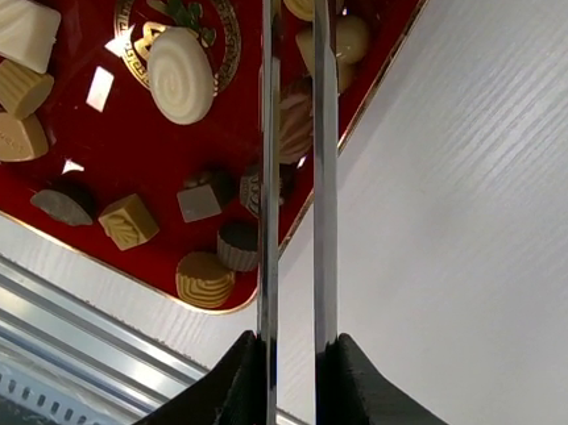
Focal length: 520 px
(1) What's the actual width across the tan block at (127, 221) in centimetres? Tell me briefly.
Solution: roughly 2.3 cm
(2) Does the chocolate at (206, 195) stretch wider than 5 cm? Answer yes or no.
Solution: no
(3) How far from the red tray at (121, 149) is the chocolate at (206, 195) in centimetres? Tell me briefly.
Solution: About 5.3 cm, straight-line.
